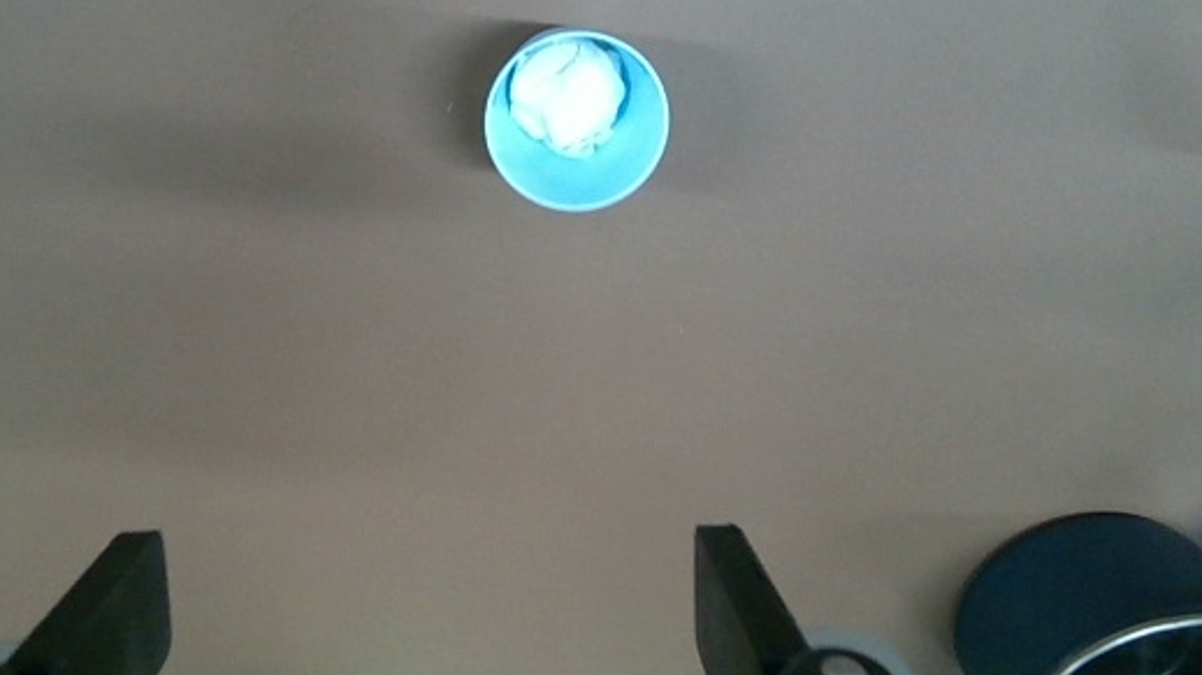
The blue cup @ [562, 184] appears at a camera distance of 42.3 cm.
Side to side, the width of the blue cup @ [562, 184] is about 8.5 cm.
